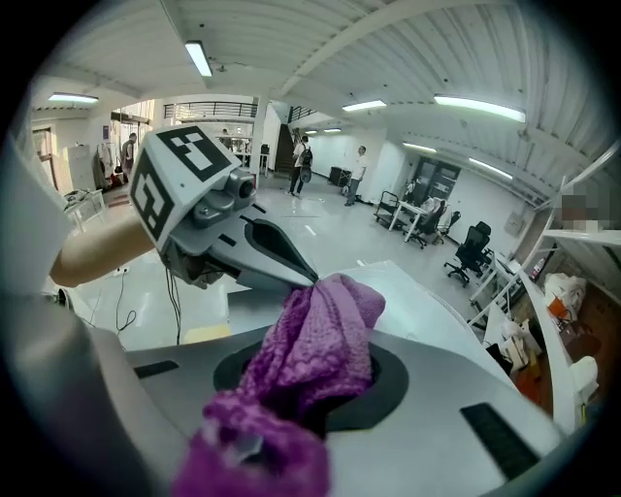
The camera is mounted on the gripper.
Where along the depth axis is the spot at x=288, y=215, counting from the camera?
9.7 feet.
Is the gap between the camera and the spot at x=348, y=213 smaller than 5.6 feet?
No.
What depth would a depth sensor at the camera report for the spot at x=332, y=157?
18.9 feet.
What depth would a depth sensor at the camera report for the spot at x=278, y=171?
18.7 feet.
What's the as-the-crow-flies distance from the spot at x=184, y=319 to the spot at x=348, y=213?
12.6 feet.
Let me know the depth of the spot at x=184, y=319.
3.3 feet.
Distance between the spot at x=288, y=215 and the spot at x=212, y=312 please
7.4 feet.
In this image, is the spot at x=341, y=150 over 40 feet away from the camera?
No.
